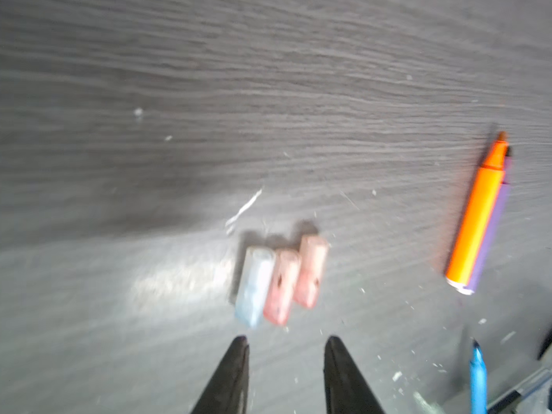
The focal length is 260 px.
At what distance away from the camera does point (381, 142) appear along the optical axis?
14.9 cm

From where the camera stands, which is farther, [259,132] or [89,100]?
[259,132]

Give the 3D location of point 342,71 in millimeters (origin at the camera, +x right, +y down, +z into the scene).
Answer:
(33, -61, 125)

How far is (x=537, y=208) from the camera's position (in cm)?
26.6

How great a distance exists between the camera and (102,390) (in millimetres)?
129

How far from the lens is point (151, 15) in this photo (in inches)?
3.54

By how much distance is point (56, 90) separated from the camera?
87 mm

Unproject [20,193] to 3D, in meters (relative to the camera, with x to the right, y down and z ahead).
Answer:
(-0.087, -0.004, 0.092)

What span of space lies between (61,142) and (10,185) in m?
0.021

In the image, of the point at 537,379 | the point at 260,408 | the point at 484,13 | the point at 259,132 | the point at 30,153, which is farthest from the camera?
the point at 537,379

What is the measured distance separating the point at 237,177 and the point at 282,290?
2.36 inches

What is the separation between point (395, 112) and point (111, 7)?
13.6cm

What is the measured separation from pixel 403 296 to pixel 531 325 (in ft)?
1.151

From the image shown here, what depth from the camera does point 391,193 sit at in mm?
167

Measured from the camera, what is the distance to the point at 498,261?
268 mm

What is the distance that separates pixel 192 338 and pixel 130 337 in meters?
0.030

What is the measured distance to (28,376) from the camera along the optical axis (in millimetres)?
114

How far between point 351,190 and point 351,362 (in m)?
0.094

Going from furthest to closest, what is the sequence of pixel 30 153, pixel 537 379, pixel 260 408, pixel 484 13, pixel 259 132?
pixel 537 379 > pixel 260 408 > pixel 484 13 > pixel 259 132 > pixel 30 153

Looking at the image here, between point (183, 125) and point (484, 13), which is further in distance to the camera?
point (484, 13)

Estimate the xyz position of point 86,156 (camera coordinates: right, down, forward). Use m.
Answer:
(-0.068, -0.017, 0.096)

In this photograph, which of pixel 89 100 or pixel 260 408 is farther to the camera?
pixel 260 408

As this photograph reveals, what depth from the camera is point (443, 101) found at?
0.522 ft
